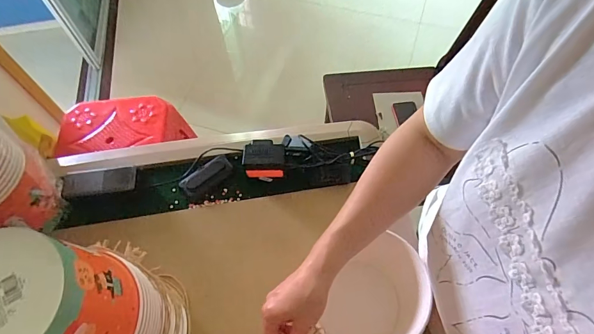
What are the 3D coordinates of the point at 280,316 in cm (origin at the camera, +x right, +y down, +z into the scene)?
(-1.8, 16.6, 40.3)

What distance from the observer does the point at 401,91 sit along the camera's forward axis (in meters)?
1.216

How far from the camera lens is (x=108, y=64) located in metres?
2.311

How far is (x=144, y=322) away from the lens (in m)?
0.443

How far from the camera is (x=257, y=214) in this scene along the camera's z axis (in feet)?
2.206

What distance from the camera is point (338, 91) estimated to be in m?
1.220

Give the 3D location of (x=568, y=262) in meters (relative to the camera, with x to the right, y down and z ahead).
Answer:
(0.191, 0.067, 0.253)

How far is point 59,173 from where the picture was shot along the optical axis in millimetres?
712

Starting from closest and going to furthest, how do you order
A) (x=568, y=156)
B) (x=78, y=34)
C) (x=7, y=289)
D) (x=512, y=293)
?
1. (x=568, y=156)
2. (x=512, y=293)
3. (x=7, y=289)
4. (x=78, y=34)

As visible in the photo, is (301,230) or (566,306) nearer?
(566,306)

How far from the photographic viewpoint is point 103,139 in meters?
0.993

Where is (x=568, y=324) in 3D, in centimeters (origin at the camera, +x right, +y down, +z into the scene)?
(18.9, 11.0, 24.9)

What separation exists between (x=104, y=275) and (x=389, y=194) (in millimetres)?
320

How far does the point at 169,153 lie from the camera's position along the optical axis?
0.740 m

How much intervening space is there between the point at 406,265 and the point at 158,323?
372mm

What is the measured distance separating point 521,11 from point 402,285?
16.81 inches

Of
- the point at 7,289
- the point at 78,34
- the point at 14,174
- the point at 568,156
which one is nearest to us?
the point at 568,156

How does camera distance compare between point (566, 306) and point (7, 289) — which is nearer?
point (566, 306)

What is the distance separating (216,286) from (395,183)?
0.374m

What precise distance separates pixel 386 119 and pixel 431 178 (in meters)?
0.764

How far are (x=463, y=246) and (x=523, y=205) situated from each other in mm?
96

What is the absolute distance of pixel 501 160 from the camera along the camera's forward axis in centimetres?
29.8

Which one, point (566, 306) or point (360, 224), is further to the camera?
point (360, 224)
